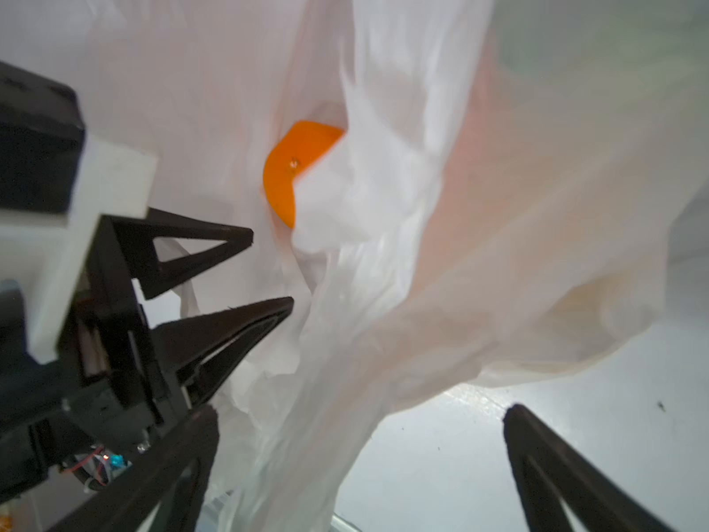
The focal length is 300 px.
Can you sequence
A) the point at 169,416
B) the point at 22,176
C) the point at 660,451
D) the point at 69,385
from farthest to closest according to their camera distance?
the point at 660,451 > the point at 169,416 > the point at 69,385 > the point at 22,176

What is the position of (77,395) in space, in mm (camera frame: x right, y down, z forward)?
(-103, 45, 113)

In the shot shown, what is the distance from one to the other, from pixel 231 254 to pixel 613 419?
25.0 centimetres

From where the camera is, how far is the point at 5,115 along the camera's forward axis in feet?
0.226

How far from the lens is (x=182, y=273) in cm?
20.0

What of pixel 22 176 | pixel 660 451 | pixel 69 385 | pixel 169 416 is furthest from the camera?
pixel 660 451

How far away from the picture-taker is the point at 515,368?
187mm

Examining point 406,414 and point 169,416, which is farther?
point 406,414

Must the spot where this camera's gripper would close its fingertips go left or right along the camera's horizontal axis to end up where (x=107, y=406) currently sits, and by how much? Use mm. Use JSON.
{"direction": "left", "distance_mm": 98}

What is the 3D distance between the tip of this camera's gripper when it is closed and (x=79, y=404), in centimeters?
10.4

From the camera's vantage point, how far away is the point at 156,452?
75 millimetres

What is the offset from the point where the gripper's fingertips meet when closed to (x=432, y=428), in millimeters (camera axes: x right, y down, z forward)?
(55, 61, 118)

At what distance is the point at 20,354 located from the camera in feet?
0.387

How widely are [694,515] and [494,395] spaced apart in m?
0.101

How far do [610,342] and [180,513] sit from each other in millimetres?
209

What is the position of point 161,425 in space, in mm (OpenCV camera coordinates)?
(-91, 70, 144)

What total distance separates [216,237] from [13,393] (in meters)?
0.106

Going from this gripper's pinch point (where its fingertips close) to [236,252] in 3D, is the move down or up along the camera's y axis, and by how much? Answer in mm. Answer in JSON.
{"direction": "up", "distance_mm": 55}

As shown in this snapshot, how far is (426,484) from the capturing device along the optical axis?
0.719 ft

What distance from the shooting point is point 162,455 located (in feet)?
0.244

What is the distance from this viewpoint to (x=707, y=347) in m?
0.151

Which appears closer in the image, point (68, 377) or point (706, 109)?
point (68, 377)

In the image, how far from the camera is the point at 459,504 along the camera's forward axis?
0.210 meters

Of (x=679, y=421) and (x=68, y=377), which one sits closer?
(x=68, y=377)

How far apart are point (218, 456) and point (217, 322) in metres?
0.152

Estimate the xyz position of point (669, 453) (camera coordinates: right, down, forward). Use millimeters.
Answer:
(166, 92, 160)

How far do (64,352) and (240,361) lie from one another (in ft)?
0.250
